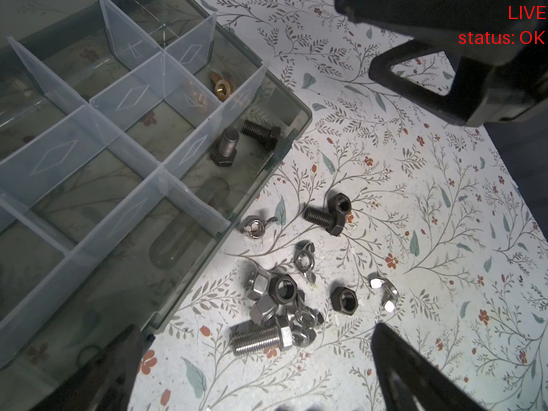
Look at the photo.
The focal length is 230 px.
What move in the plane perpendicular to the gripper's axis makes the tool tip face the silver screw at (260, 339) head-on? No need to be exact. Right by 0 cm, down by 9 cm
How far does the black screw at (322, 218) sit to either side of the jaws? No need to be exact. Right by 7 cm
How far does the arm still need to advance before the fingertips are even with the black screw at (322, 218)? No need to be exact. 15 cm
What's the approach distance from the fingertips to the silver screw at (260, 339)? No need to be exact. 6 cm
